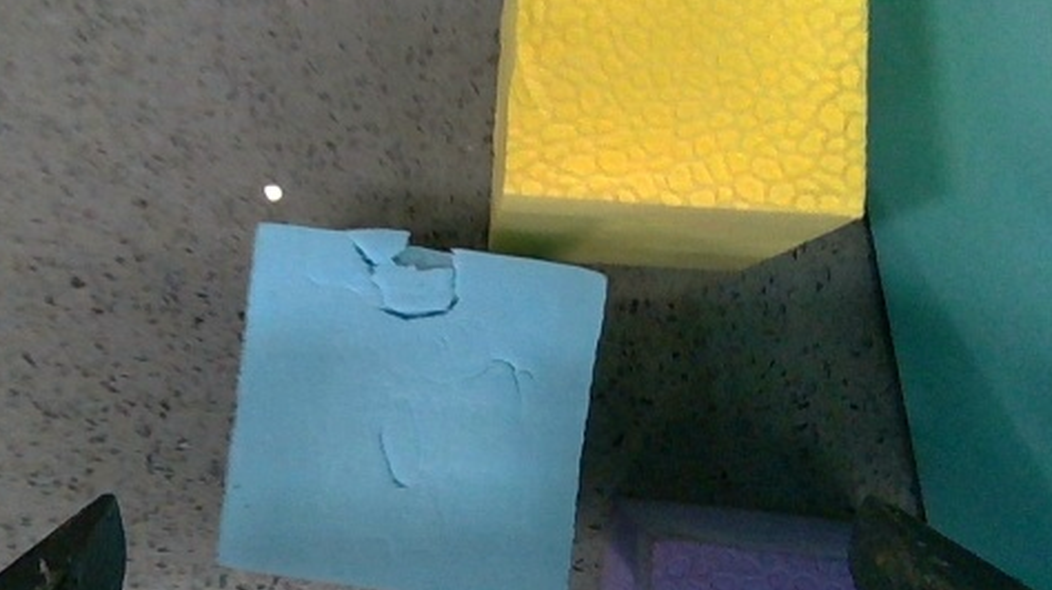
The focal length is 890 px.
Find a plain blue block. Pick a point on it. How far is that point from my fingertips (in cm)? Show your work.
Where the fingertips would meet: at (468, 519), depth ≈ 10.0 cm
Plain blue block: at (413, 382), depth ≈ 14.0 cm
Forward = object depth - fingertip depth = 14.0 - 10.0 = 4.0 cm
Right of the fingertips ≈ -0.5 cm
Down from the fingertips ≈ -1.3 cm
Total distance = sqrt(forward^2 + right^2 + down^2) = sqrt(4.0^2 + (-0.5)^2 + (-1.3)^2) = 4.2 cm
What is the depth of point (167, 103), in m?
0.205
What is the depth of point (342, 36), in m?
0.203
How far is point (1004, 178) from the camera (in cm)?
14.5
